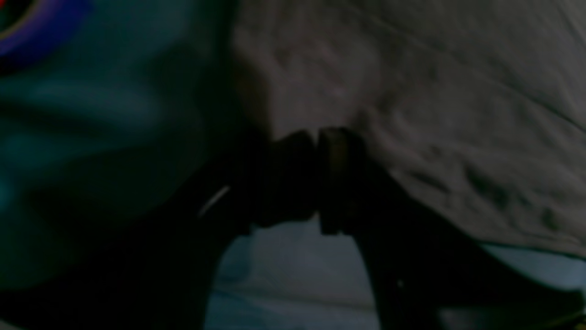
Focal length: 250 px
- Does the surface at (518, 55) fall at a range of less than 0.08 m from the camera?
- no
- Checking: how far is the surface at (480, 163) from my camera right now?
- about 147 mm
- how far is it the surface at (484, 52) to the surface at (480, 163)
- about 70 mm
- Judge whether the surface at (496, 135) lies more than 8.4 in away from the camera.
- no
